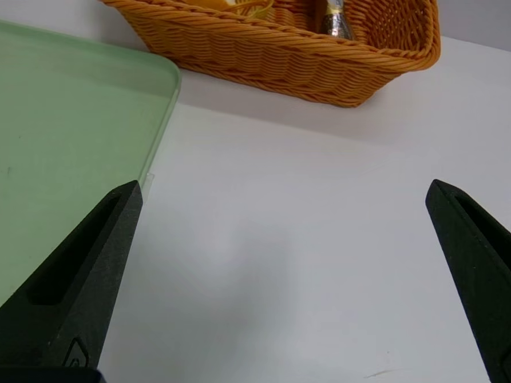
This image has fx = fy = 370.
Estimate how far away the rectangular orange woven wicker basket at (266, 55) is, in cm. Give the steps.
True size ≈ 25.4 cm
Edges: (156, 53), (439, 53)
Size in pixels = 439 - 156 = 283 px
Depth = focal length · true size / size in pixels = 370 · 25.4 / 283 = 33.2 cm
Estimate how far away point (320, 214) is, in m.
0.313
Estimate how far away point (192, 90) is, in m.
0.363
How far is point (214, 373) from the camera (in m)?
0.243
